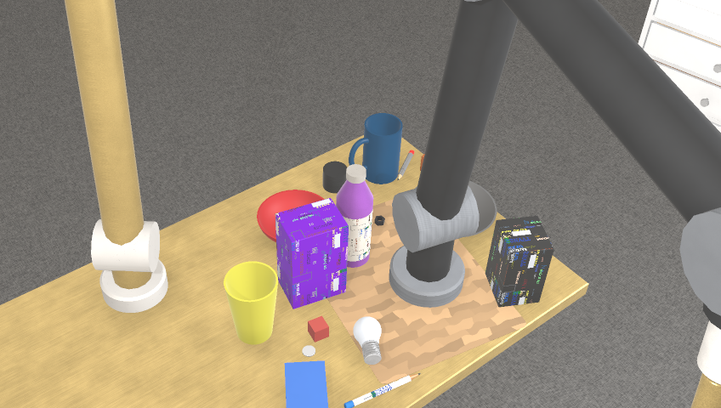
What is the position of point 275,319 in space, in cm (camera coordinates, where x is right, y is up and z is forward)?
(-12.9, -17.6, 130.1)

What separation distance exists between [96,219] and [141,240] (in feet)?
4.52

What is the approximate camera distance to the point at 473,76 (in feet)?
3.32

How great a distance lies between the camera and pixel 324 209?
126.6 cm

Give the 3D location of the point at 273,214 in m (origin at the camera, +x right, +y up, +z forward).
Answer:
(-0.149, -0.018, 1.449)

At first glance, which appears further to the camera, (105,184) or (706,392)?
(105,184)

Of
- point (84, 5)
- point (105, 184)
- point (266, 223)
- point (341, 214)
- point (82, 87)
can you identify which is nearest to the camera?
point (84, 5)

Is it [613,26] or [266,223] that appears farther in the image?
[266,223]

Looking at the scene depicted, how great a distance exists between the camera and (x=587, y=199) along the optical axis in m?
2.68

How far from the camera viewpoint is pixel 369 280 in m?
1.36

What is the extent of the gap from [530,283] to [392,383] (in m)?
0.27

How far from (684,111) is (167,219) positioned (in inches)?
78.61

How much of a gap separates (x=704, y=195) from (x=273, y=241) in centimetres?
84.0

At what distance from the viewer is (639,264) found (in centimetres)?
248.0

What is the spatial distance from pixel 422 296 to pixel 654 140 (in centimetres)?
62.3

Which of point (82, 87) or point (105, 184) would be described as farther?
point (105, 184)

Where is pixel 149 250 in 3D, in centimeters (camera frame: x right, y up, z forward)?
(-30.6, -6.7, 123.3)

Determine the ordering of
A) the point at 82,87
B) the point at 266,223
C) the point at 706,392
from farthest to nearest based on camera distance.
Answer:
the point at 266,223, the point at 82,87, the point at 706,392

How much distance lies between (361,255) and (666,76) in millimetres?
689

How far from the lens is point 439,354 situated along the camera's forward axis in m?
1.26

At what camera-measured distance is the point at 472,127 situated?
42.53 inches

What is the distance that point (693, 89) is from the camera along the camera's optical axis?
275.6 centimetres

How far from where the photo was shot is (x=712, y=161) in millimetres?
707
